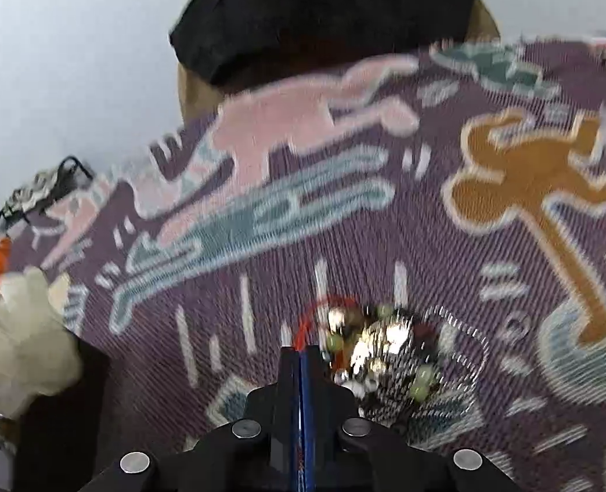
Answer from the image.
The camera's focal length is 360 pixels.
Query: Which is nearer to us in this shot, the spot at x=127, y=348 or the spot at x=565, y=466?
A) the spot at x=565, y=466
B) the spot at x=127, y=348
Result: A) the spot at x=565, y=466
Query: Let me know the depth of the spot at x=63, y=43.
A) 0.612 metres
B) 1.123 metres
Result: B) 1.123 metres
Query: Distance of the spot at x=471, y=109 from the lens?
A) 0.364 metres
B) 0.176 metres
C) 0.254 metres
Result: C) 0.254 metres
